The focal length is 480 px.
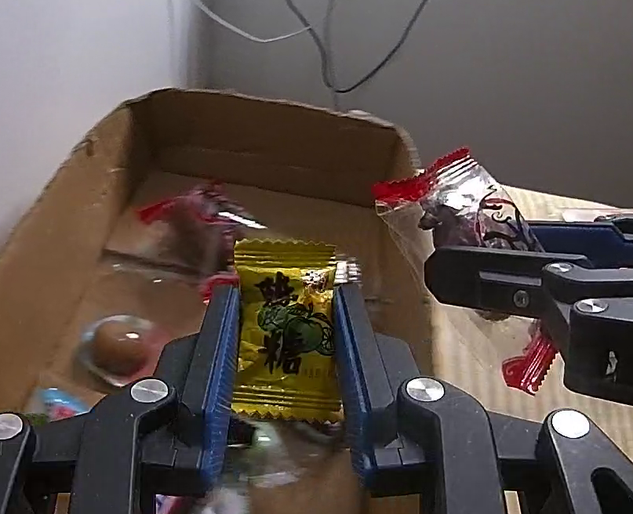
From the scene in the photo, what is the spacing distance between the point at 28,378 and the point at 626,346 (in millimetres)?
219

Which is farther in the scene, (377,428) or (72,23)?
(72,23)

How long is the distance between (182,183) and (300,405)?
0.218 metres

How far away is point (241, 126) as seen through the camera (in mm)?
281

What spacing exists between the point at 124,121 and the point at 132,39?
14.5 centimetres

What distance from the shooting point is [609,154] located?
68.1 cm

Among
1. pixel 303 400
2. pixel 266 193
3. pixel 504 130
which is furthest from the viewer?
pixel 504 130

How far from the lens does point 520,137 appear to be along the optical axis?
0.673m

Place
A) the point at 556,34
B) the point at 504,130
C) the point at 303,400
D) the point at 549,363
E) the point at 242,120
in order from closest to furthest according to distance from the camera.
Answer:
the point at 303,400 → the point at 549,363 → the point at 242,120 → the point at 556,34 → the point at 504,130

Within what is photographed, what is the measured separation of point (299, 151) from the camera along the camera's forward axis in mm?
288

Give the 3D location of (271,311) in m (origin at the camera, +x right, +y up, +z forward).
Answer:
(-0.011, -0.014, 0.120)

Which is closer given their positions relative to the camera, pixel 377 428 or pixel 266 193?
pixel 377 428

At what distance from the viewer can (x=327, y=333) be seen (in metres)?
0.117

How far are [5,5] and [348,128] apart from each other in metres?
0.203

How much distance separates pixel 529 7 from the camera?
1.725 ft

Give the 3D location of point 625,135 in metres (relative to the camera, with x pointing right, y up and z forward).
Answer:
(0.507, 0.173, 0.652)

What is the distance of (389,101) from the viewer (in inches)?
25.43

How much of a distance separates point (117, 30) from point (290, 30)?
0.308 meters

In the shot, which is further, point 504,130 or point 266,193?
point 504,130

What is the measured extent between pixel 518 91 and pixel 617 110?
0.183 meters

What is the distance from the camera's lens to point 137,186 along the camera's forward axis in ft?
0.930

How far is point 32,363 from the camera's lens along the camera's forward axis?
18.9 centimetres

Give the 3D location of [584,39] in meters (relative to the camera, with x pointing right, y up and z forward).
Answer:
(0.381, 0.283, 0.547)
